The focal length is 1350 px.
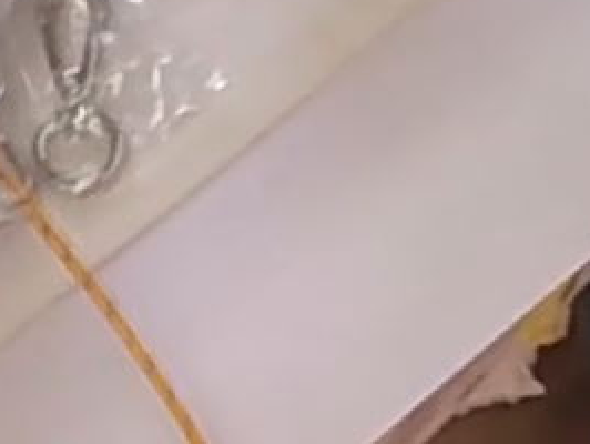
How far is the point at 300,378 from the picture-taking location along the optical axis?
1.130 ft

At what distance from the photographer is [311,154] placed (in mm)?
354

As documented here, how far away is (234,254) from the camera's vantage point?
350mm

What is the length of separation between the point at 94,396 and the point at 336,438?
0.062 meters

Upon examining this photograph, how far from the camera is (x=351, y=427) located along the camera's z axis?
341mm

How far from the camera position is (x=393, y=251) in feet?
1.154

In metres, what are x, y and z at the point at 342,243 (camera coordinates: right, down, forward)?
(0.012, 0.005, 0.352)

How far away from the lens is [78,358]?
34.7cm

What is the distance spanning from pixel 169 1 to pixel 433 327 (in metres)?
0.110

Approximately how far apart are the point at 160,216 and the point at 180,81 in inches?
1.40

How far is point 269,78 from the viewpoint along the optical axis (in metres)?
0.354

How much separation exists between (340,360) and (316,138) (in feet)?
0.191

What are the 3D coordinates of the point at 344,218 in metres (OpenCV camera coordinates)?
(0.013, -0.001, 0.352)

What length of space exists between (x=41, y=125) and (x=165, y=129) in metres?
0.032

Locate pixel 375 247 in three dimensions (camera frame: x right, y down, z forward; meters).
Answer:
(0.021, 0.007, 0.352)

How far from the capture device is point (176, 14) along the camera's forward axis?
0.355 meters

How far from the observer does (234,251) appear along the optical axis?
1.148ft

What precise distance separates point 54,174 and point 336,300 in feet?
0.261
